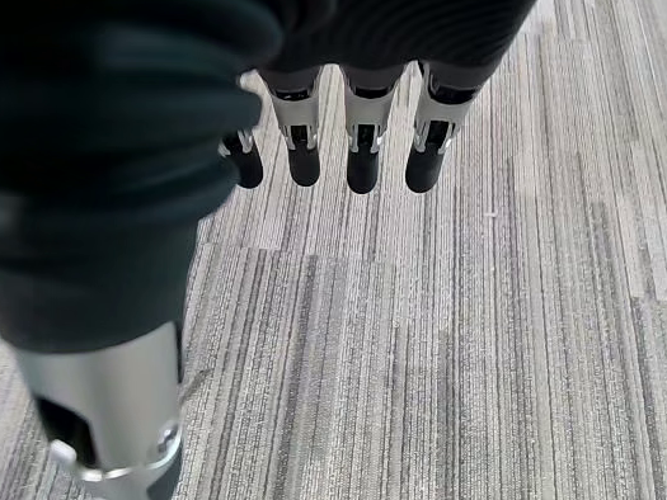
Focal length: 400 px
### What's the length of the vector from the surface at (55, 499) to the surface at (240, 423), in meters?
0.200 m

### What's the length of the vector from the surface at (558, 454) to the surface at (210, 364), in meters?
0.401 m

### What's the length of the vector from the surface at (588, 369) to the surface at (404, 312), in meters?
0.222 m

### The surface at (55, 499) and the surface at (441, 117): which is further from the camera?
the surface at (55, 499)

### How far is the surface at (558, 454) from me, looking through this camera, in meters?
0.427 m

